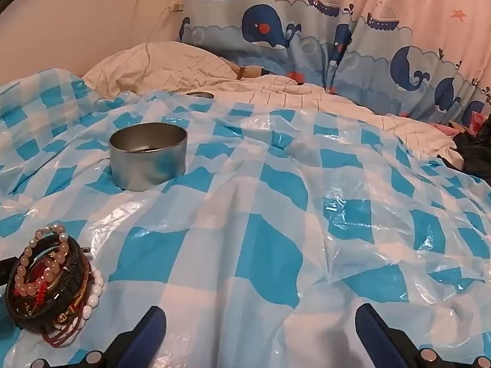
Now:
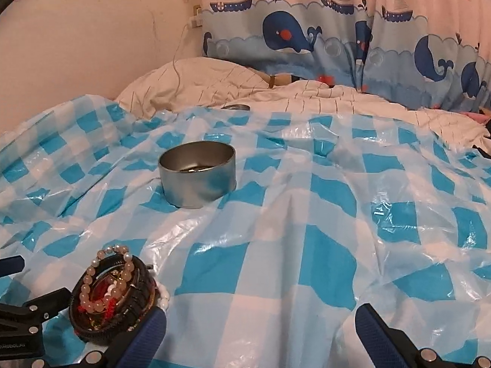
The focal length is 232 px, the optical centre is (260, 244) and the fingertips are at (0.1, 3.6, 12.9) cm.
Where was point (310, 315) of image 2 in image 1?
[247, 312]
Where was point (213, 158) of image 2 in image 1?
[165, 141]
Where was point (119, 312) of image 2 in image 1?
[50, 297]
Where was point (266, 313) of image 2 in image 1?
[199, 307]
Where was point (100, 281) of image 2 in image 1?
[37, 263]
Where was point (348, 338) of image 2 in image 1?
[290, 338]
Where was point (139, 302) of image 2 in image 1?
[70, 287]
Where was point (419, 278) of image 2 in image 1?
[371, 278]
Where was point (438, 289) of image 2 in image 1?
[390, 290]
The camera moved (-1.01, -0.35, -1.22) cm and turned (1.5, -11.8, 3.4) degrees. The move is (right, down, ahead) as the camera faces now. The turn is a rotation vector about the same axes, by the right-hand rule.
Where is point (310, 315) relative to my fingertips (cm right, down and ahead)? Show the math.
Same point in image 1: (247, 312)
Lens distortion: too large to triangulate
Estimated depth ≈ 12.9 cm
Right of the camera ≈ 3.0 cm
Down from the camera ≈ 4.2 cm
From the fingertips = (right, down, depth) - fingertips = (3.0, 4.2, 12.9) - (0.1, 3.6, 12.9) = (2.9, 0.6, 0.0) cm
Is that point where the fingertips would close? maybe
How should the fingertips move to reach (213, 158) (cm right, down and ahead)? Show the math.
Same point in image 1: (165, 141)
Lens distortion: too large to triangulate
Estimated depth ≈ 31.0 cm
Right of the camera ≈ -6.6 cm
Down from the camera ≈ -12.2 cm
From the fingertips = (right, down, depth) - fingertips = (-6.6, -12.2, 31.0) - (0.1, 3.6, 12.9) = (-6.7, -15.8, 18.1) cm
Is that point where the fingertips would close? no
